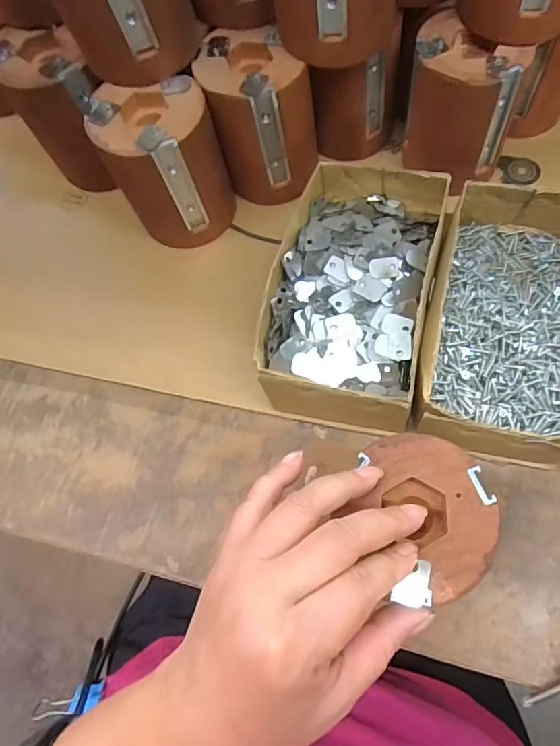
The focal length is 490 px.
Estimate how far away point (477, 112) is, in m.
0.335
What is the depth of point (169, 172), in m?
0.332
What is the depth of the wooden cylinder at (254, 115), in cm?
37.1
